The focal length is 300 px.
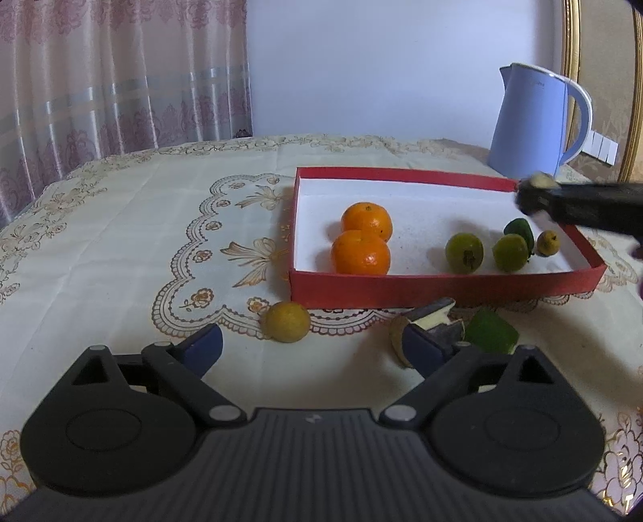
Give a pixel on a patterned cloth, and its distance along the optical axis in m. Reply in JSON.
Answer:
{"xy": [141, 241], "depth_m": 0.265}

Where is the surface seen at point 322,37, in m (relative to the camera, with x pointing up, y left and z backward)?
(0.821, -0.031, -0.921)

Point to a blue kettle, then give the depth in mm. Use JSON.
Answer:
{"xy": [531, 121], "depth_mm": 390}

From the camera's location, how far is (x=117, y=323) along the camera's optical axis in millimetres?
180

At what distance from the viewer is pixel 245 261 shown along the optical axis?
243mm

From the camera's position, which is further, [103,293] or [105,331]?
[103,293]

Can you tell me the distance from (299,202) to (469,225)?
7.47 inches

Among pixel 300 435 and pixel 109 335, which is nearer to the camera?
pixel 300 435

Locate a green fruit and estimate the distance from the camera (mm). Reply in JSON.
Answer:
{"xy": [490, 333], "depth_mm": 150}

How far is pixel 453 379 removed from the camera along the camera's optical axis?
0.237ft

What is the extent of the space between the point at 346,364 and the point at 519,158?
0.505m

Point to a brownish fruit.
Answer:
(400,339)

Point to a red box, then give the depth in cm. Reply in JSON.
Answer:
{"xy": [442, 287], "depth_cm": 18.5}

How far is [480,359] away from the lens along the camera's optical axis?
8.2 cm

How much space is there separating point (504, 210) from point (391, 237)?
20.3 cm

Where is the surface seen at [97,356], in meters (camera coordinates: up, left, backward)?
(-0.033, 0.071, -0.076)

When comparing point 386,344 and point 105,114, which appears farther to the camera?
point 105,114

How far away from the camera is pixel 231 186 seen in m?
0.370

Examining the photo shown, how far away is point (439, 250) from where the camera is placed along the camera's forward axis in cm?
25.7

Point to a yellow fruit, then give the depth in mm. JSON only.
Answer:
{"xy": [287, 327], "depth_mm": 169}

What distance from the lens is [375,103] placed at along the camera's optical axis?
1.018 meters

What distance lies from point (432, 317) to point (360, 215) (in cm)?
10.9

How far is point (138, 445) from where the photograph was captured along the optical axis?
44 millimetres
